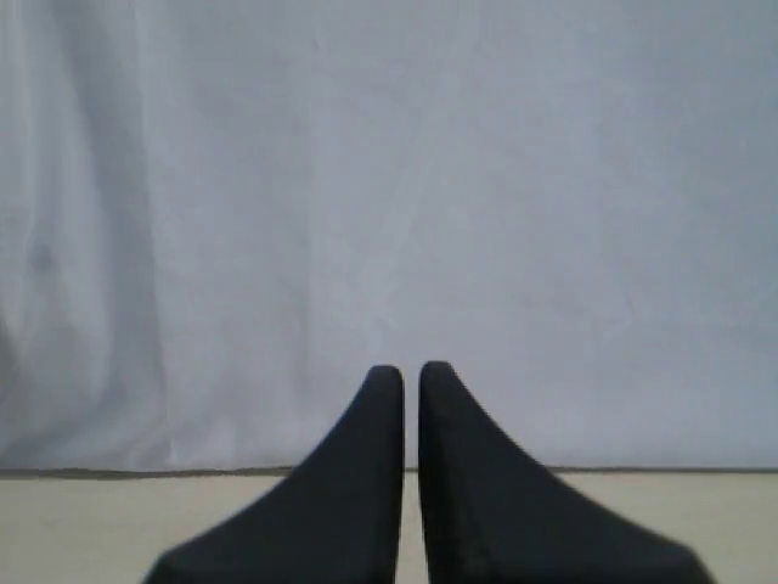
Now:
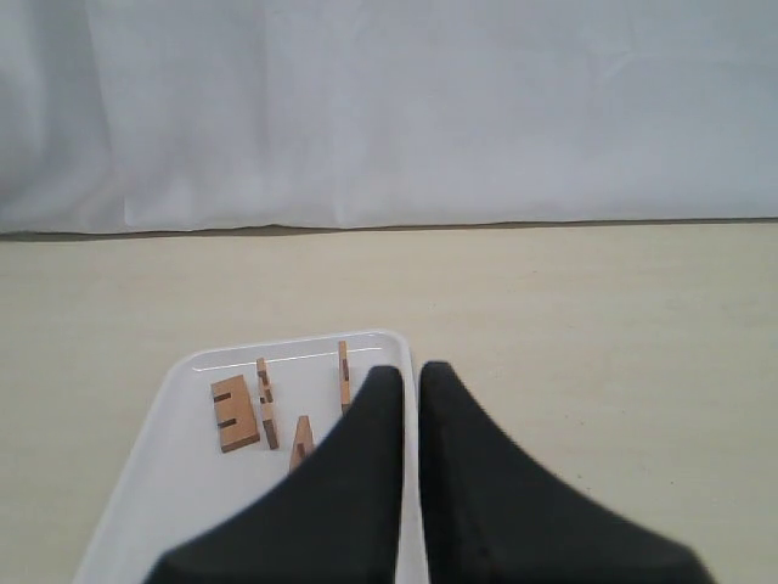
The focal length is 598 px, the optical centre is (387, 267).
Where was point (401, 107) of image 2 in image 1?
[428, 363]
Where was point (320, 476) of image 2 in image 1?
on the gripper
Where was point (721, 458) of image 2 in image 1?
out of view
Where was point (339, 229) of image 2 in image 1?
hidden
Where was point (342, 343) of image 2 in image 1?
out of view
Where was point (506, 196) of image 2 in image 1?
[529, 442]
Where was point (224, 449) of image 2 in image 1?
out of view
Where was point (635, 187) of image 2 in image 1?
[650, 437]
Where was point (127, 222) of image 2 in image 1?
[172, 461]
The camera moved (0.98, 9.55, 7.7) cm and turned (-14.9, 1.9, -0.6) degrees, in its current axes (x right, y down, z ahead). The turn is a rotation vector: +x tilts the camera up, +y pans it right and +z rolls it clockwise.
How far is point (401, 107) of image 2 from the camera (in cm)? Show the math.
Same point in image 1: (428, 363)
Lens distortion: small
With the camera's turn undone = (428, 363) rotated by (14.9, -1.9, 0.6) degrees = (408, 207)
Parallax in y = 207 - 107 = 100 px
Pixels from centre = 207 - 267 = -60 px
Depth = (focal length × move down - pixels from centre × move ahead) / parallax = (598 × 9.55 - (-60) × 7.7) / 100 = (5710.9 - (-462)) / 100 = 6172.9 / 100 = 61.7 cm
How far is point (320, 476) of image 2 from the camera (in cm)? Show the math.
Same point in image 1: it moves with the camera, so can't triangulate
Estimated depth ≈ 7.5 cm
